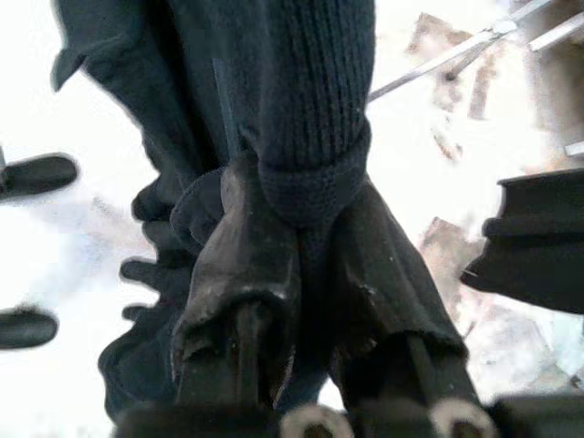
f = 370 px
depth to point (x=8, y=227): 0.671 m
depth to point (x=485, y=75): 1.132 m
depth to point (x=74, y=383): 0.665 m
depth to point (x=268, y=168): 0.060 m
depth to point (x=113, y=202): 0.739 m
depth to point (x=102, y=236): 0.720 m
